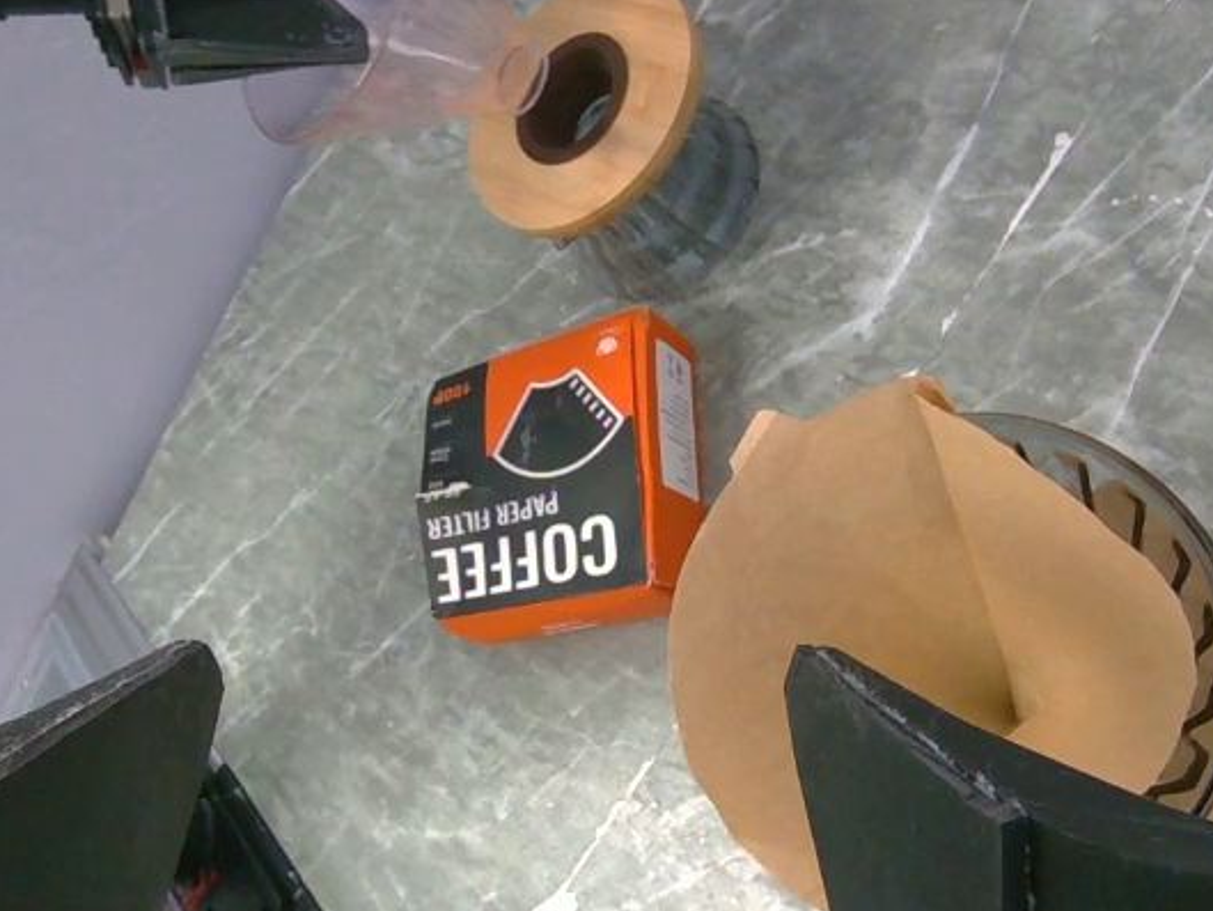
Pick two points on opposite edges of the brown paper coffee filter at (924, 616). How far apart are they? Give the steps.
True span ~ 9.7 cm
Edges: (676, 706), (1125, 544)
Span in pixels = sqrt((1125 - 676)**2 + (706 - 544)**2) = 477 px
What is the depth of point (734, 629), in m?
0.236
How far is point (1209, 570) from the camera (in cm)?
18.3
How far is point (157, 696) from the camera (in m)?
0.127
